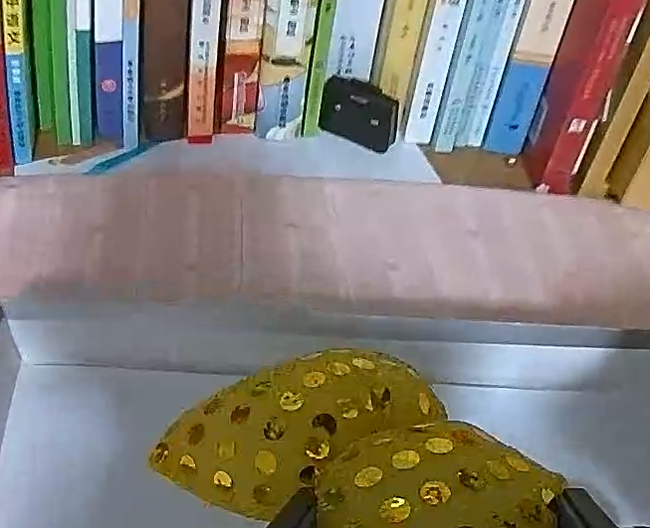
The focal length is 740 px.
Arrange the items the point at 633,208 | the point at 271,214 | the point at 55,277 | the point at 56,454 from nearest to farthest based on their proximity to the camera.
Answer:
the point at 56,454
the point at 55,277
the point at 271,214
the point at 633,208

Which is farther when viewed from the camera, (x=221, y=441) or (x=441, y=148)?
(x=441, y=148)

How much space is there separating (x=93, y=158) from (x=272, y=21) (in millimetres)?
109

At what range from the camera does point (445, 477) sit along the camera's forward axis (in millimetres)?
141

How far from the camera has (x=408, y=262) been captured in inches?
12.81

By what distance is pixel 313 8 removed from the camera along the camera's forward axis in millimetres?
336

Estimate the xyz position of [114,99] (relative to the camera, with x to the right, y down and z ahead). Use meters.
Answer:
(-0.105, -0.081, 0.351)

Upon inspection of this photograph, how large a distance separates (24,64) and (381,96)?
0.178 metres

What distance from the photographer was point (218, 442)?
18.2 centimetres

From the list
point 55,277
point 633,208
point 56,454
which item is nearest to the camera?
point 56,454

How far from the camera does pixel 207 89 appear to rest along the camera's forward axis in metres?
0.353

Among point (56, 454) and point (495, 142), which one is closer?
point (56, 454)

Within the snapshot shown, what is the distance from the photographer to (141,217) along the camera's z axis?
0.328m

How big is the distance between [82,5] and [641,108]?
0.893 feet

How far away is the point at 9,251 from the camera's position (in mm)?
298

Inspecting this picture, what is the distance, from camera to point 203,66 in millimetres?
343

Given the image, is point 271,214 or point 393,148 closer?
point 271,214

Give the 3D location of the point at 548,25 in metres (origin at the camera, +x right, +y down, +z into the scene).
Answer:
(0.107, -0.120, 0.344)

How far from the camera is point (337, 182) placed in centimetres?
36.1

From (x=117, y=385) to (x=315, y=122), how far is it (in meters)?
0.187

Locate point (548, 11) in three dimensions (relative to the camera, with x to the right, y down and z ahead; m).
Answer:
(0.105, -0.126, 0.338)

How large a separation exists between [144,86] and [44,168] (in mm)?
63

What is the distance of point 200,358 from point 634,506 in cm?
16.5
